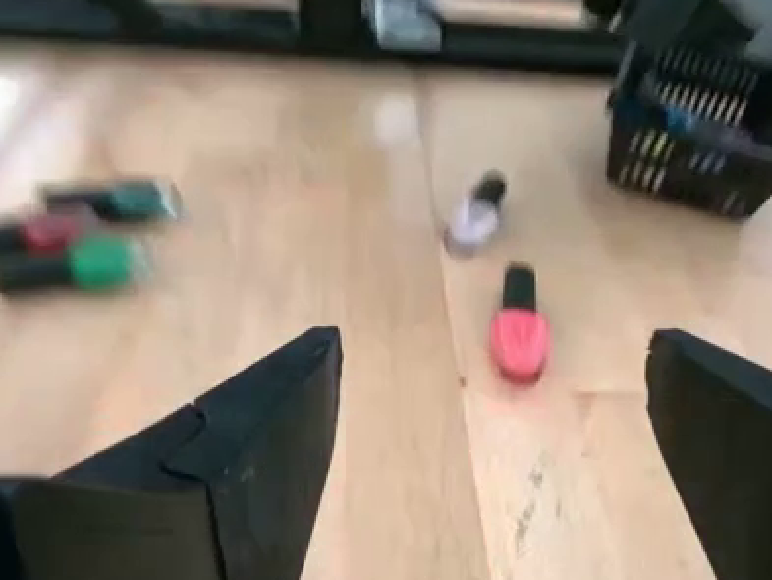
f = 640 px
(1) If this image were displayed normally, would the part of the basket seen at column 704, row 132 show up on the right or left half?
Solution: Right
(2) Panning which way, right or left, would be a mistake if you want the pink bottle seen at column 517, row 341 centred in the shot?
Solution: Left
